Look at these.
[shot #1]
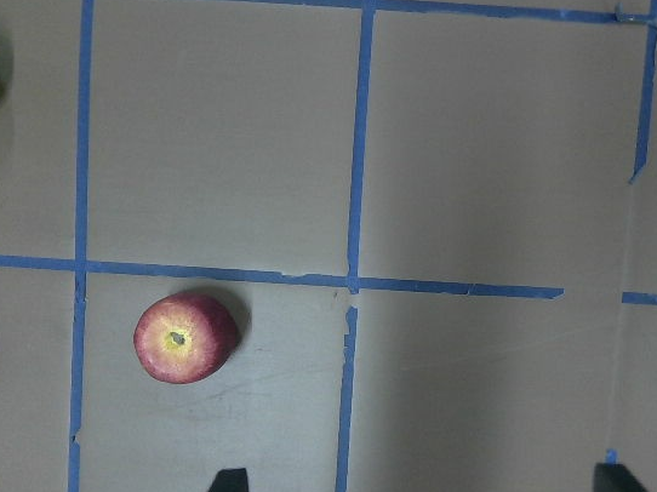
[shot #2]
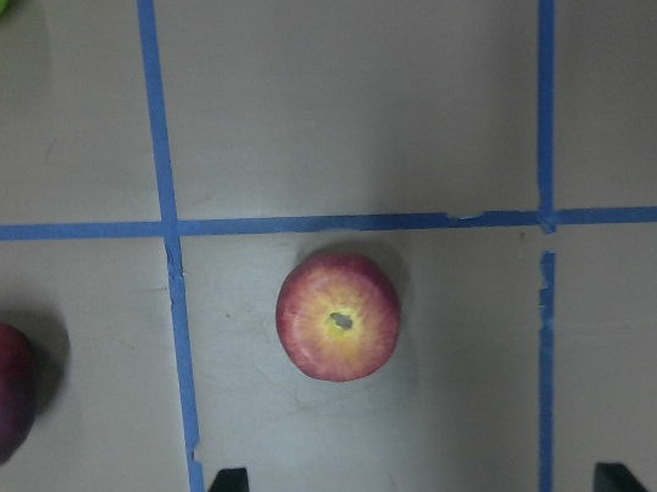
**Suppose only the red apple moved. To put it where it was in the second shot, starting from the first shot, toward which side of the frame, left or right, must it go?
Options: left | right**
right

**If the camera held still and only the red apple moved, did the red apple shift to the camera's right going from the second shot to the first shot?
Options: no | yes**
no

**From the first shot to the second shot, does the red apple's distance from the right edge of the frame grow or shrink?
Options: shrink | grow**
shrink

